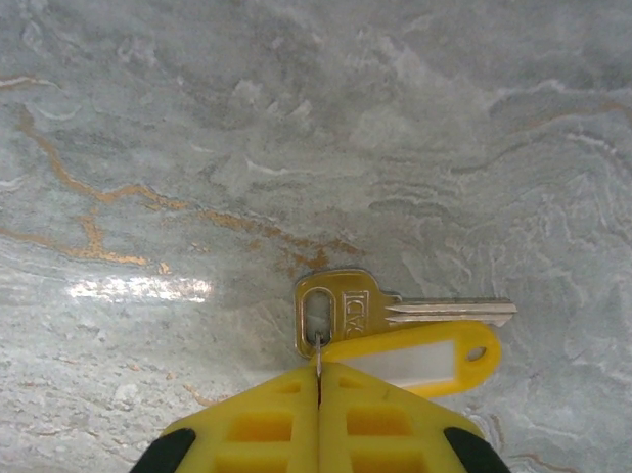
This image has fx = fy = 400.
Prompt: Can you tell if the key seen at (340, 309) is more than 20 cm away from the camera? Yes or no?
Response: no

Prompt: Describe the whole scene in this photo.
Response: A metal key with a yellow plastic tag lies on a grey, marble-patterned surface with tan veins. A yellow gripper reaches in from the bottom edge, its two fingers closed near the key's ring. A bright reflection shines on the surface to the left.

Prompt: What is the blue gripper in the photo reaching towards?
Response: The gripper is actually yellow, and it is reaching towards a key with a tag.

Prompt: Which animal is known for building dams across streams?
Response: The beaver

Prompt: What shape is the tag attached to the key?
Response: It is a long shape with rounded ends.

Prompt: Estimate, in the real 3D scene, the distance from the key seen at (340, 309) to the yellow tag seen at (416, 360).
Response: 2.4 cm

Prompt: Pixel (565, 246) and pixel (517, 57): distance?
Response: 4.4 cm

